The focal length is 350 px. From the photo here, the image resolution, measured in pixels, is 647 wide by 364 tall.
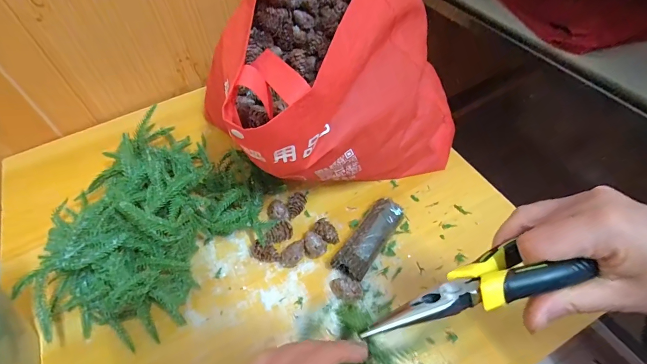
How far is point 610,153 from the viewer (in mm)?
556

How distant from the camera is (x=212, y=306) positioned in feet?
1.284

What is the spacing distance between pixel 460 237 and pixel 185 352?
33.4 centimetres

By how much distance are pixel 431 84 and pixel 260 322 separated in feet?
1.177

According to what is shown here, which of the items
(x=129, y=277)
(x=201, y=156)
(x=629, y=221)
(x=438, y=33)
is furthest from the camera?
(x=438, y=33)

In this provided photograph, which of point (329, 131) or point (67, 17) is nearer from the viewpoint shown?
point (329, 131)

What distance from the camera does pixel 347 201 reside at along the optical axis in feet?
1.540

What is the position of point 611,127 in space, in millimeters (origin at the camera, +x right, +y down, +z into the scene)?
(427, -81, 525)

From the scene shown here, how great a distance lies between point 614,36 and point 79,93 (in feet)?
2.637

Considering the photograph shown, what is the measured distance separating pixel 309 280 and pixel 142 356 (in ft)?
0.615

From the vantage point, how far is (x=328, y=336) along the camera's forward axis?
1.211 feet

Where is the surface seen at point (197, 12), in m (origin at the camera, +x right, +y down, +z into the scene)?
(-0.199, -0.268, 0.560)

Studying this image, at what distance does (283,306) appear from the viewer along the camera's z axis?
390 mm

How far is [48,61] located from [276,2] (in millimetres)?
337

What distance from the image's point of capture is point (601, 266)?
19.0cm

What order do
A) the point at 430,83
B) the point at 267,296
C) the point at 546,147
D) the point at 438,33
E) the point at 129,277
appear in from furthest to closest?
1. the point at 438,33
2. the point at 546,147
3. the point at 430,83
4. the point at 267,296
5. the point at 129,277

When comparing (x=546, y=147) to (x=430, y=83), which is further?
(x=546, y=147)

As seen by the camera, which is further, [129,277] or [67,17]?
[67,17]

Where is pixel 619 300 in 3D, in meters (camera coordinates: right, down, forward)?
(0.156, 0.062, 0.187)

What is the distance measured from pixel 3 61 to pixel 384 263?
1.849 feet

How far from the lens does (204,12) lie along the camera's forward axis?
1.855 feet

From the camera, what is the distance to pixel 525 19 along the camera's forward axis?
0.645 metres

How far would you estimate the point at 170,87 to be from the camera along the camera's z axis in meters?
0.627
